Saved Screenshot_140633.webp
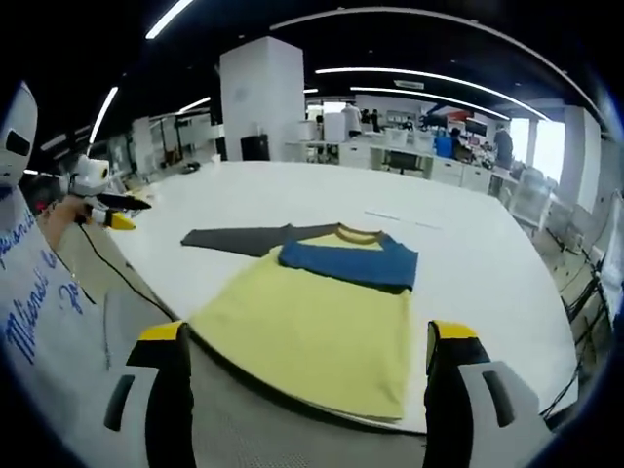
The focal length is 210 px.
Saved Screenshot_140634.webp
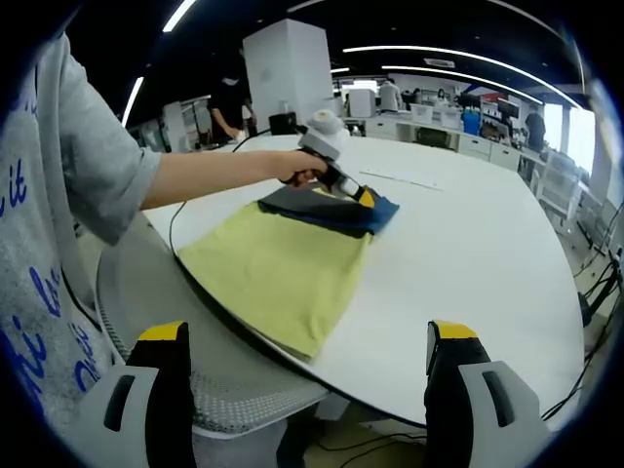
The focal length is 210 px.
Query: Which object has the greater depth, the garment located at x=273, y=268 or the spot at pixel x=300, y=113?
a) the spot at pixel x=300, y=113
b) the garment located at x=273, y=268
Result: a) the spot at pixel x=300, y=113
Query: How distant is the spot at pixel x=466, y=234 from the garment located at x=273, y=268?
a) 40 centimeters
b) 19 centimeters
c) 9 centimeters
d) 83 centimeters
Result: a) 40 centimeters
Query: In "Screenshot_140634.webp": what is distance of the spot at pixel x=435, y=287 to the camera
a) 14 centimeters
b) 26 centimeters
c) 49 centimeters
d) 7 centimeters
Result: b) 26 centimeters
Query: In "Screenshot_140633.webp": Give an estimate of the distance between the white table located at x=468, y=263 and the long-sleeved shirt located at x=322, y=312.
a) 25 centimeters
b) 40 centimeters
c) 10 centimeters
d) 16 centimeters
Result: b) 40 centimeters
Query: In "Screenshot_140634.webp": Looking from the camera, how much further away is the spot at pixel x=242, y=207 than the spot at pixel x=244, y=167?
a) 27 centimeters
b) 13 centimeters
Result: a) 27 centimeters
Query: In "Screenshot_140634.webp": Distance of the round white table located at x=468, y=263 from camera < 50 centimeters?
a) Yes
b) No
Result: a) Yes
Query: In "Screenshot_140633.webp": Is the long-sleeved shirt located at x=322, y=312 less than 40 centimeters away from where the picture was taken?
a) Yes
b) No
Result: a) Yes
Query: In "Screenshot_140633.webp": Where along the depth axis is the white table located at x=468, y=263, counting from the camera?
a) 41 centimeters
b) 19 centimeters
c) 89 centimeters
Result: a) 41 centimeters
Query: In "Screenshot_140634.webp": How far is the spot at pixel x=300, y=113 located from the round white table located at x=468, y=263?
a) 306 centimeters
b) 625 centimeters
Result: a) 306 centimeters
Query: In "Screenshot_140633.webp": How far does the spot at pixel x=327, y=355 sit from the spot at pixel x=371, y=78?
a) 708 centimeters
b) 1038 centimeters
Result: a) 708 centimeters
